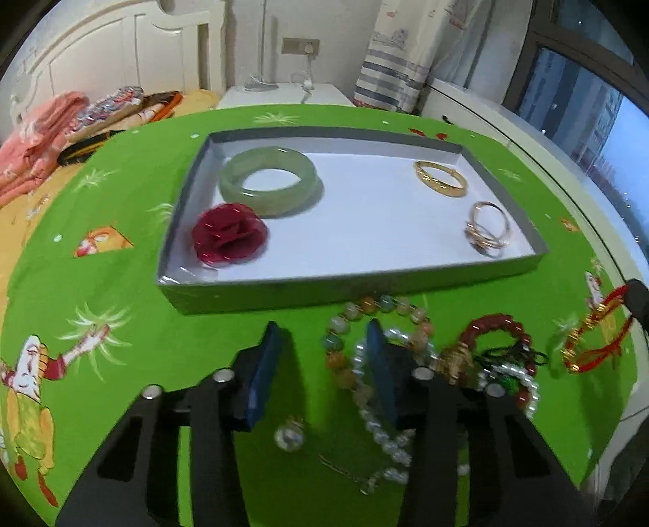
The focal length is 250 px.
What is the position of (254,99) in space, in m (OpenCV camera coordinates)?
(-0.261, -0.634, 0.770)

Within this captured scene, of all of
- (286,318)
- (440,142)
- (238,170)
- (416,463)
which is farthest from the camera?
(440,142)

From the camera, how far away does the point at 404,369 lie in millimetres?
81

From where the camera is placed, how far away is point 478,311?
0.493 feet

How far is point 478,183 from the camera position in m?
0.236

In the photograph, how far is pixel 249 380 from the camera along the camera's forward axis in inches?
3.00

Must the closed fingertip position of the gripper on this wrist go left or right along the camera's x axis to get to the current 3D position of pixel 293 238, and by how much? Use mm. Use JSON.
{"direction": "left", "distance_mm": 20}

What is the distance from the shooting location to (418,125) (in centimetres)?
35.1

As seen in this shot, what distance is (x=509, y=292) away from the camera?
6.42 inches

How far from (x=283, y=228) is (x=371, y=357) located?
0.345 ft

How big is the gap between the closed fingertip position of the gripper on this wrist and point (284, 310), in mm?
25

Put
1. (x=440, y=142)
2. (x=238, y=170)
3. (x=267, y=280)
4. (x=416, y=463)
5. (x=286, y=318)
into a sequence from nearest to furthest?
(x=416, y=463) → (x=267, y=280) → (x=286, y=318) → (x=238, y=170) → (x=440, y=142)

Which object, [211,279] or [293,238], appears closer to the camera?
[211,279]

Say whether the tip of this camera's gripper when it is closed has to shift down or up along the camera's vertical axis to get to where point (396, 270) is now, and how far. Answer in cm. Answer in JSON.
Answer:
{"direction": "up", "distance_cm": 3.3}

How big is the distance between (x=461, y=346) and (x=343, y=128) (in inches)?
8.49

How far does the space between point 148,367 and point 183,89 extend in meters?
1.279

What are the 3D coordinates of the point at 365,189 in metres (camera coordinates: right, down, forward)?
(0.036, -0.067, 0.207)

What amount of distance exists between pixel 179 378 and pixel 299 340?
7.0cm

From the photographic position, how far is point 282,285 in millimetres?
115

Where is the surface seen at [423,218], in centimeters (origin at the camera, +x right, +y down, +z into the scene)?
(8.3, -4.0, 19.5)

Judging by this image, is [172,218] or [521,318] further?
[521,318]

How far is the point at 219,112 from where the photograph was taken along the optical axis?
30.5 centimetres

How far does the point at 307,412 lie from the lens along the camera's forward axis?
0.349 feet

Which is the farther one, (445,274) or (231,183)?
(231,183)

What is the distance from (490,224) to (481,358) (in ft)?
0.486

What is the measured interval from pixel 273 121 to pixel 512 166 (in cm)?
42.4

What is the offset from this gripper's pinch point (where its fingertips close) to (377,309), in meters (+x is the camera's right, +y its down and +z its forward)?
(0.031, -0.010, 0.011)
